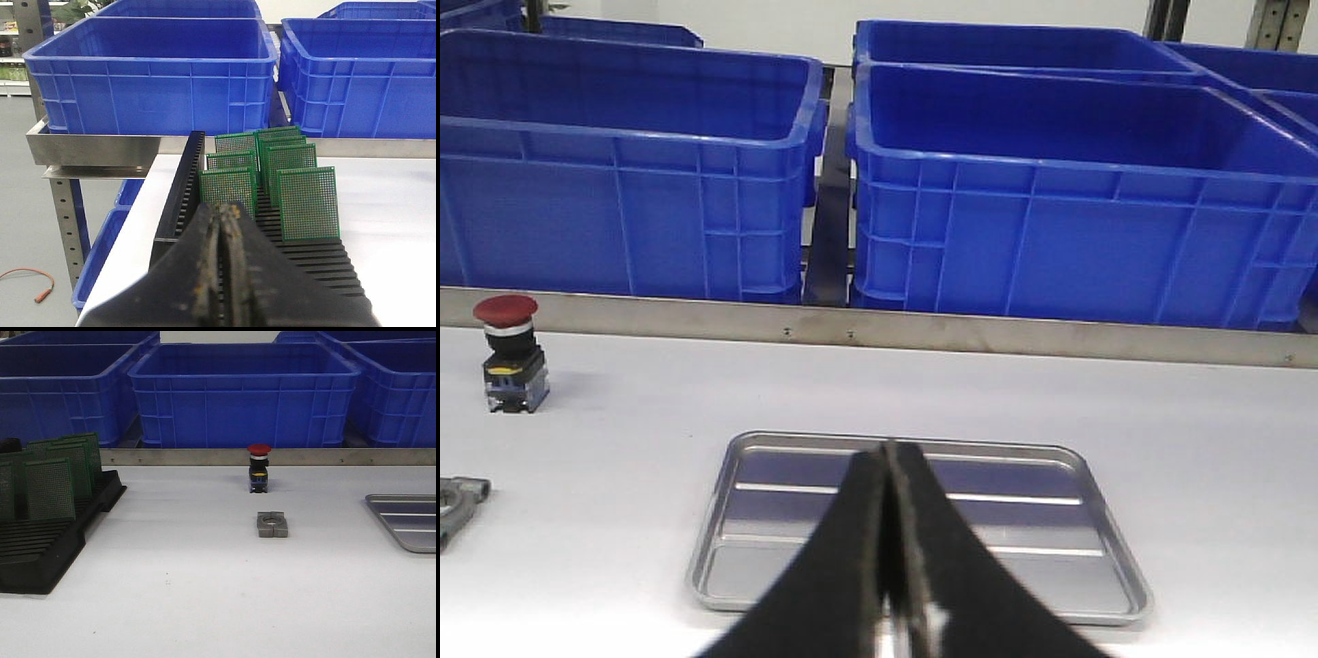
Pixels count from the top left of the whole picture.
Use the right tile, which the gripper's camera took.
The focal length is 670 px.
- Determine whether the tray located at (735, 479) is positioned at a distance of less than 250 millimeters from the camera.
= No.
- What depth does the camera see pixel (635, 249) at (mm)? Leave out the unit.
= 572
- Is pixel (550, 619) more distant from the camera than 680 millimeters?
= No.
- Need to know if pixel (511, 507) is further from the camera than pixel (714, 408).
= No.
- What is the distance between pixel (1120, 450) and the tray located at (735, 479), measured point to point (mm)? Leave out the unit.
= 272
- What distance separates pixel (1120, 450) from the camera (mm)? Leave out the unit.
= 488
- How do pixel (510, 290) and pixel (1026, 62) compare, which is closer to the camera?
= pixel (510, 290)
